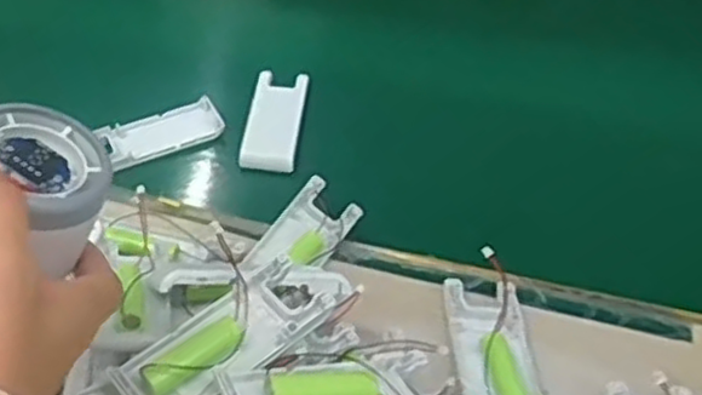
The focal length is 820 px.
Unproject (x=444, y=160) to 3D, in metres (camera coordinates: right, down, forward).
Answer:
(0.105, -0.047, 1.028)

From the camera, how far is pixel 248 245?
0.531 metres

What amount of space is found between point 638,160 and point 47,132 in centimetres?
76.2

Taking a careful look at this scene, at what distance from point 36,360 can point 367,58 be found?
791 mm

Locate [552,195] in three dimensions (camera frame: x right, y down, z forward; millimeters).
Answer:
(221, -7, 1015)

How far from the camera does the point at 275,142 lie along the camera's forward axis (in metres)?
0.607

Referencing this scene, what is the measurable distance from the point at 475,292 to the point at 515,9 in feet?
1.514

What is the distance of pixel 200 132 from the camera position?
613mm

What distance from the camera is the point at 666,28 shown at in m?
0.861

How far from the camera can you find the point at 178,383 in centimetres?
36.1

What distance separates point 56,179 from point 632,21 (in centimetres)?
71.2

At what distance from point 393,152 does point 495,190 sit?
0.407 ft

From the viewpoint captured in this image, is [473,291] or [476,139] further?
[476,139]

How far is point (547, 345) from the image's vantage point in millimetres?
505

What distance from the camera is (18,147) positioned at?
291 millimetres

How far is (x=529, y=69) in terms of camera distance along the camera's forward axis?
36.55 inches

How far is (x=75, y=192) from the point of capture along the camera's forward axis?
0.286m

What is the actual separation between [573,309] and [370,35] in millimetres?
510

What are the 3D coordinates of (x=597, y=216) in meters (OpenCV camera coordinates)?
(0.266, 0.016, 1.009)
